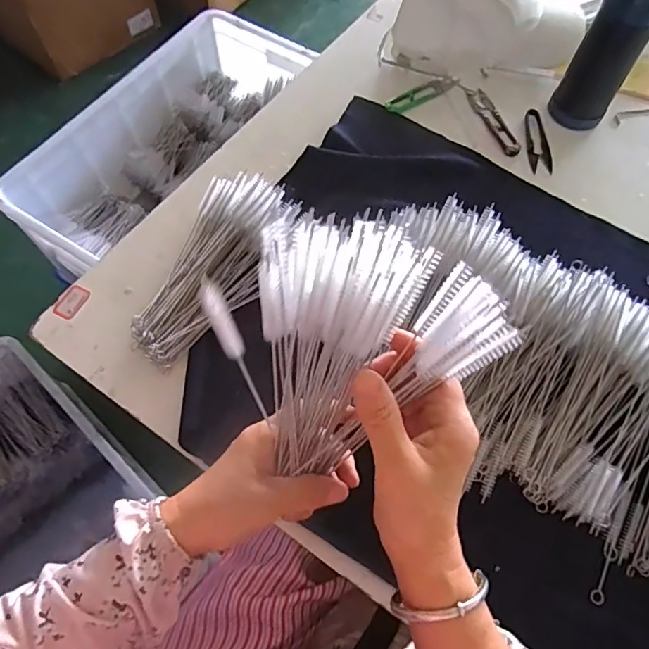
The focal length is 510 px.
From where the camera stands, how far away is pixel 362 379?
0.28m

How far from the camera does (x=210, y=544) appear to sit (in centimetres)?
32.8

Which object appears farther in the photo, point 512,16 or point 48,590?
point 512,16

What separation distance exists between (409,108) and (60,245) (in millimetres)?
593

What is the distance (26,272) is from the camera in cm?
128.5

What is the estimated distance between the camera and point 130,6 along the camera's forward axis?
1.53m

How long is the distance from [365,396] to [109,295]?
353 mm

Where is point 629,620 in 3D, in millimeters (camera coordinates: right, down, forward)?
(334, 324, 557)

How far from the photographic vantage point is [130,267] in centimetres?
53.5

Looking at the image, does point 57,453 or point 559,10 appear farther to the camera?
point 57,453

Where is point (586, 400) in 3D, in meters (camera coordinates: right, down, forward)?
(0.238, 0.069, 0.463)

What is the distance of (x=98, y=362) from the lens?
49.6 centimetres

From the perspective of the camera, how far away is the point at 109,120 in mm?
935

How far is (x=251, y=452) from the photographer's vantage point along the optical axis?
339 millimetres

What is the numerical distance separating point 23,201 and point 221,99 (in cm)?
44.3

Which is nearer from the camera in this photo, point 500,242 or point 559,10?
point 500,242

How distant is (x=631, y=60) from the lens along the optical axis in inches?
22.32

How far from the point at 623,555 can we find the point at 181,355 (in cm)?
43.1

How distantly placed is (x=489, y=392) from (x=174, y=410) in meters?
0.29

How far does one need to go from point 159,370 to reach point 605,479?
1.355 feet

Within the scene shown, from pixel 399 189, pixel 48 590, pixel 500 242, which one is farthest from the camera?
pixel 399 189

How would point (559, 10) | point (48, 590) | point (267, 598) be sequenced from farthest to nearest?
point (559, 10) → point (267, 598) → point (48, 590)

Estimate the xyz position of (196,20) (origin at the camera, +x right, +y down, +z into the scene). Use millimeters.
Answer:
(-254, -601, 1009)
